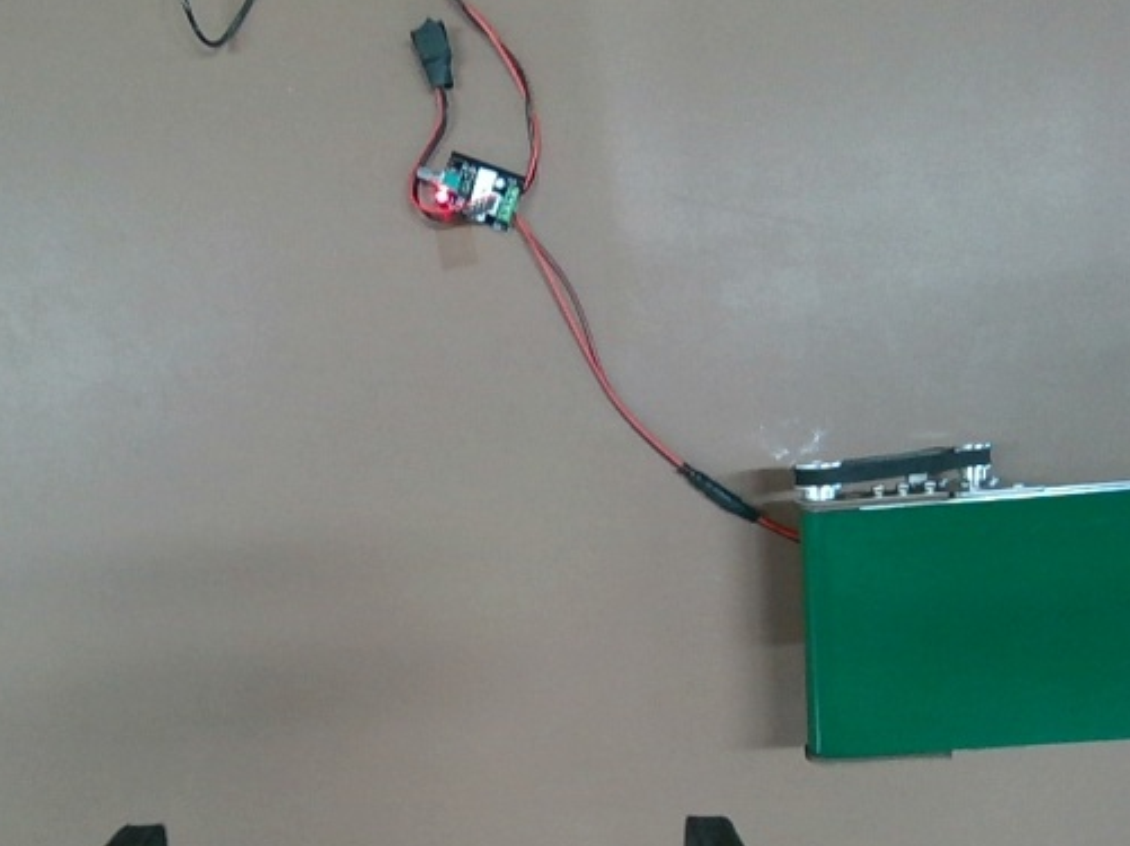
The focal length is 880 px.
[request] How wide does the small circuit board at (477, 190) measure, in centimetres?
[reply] around 3 centimetres
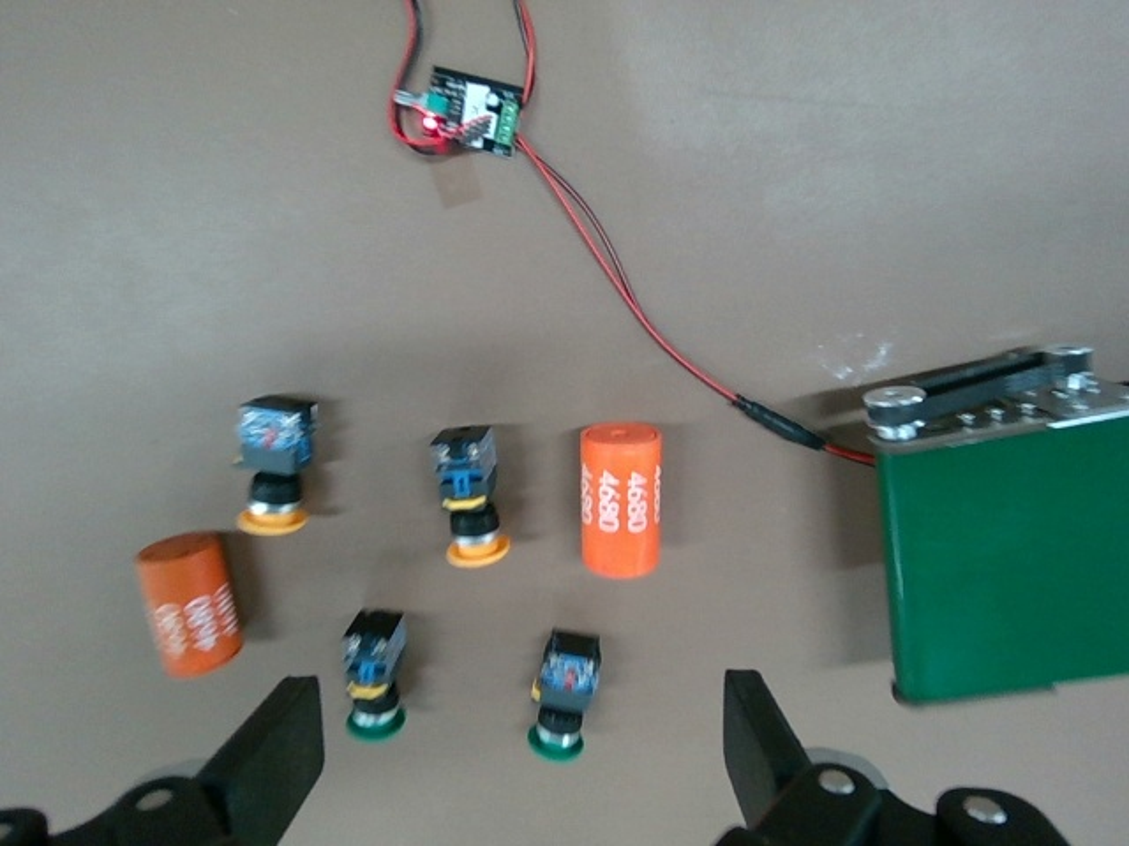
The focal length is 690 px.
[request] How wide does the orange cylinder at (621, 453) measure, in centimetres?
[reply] around 4 centimetres
